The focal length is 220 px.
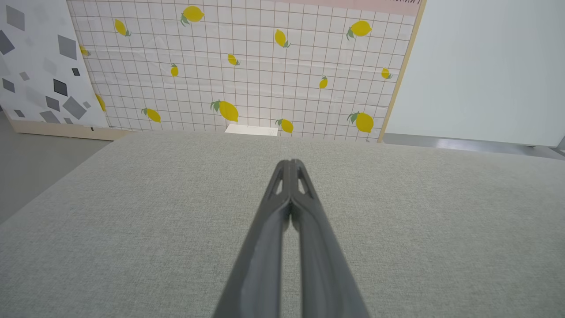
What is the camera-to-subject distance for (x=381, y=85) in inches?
32.22

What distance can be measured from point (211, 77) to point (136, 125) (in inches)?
16.89

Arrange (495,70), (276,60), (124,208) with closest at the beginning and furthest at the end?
(124,208)
(276,60)
(495,70)

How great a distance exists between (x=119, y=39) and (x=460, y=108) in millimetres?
1492

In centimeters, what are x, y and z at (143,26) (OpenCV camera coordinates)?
(-48.5, -43.8, 74.3)

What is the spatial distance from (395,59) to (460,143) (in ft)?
2.301

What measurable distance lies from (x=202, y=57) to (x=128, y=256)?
758 mm

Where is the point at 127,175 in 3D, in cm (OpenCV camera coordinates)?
(-21.6, 3.4, 29.9)

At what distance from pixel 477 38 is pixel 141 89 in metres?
1.402

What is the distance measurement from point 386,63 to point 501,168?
528 mm

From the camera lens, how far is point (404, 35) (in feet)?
2.395

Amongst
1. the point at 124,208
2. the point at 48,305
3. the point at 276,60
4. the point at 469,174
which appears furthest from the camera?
the point at 276,60

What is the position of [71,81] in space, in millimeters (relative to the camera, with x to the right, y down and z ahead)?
(-858, -285, 847)

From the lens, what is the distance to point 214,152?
0.360 m

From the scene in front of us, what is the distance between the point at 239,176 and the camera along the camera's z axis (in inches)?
12.08

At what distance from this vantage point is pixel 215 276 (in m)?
0.188

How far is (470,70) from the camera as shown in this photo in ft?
3.056

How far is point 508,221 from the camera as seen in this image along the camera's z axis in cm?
26.4

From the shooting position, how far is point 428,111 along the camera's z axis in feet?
3.410

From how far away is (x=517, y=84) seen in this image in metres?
0.951

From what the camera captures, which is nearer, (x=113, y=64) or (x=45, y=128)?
(x=113, y=64)

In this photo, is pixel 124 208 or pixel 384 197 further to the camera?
pixel 384 197

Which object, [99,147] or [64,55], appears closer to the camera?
[64,55]
